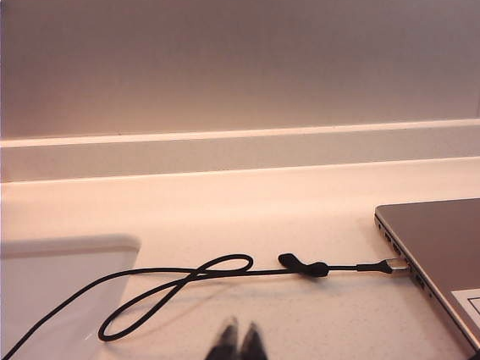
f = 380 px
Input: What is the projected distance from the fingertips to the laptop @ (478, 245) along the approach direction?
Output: about 0.188 metres
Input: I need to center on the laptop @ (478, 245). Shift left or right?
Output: right
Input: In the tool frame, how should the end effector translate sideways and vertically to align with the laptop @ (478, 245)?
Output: right 0.170 metres, down 0.115 metres
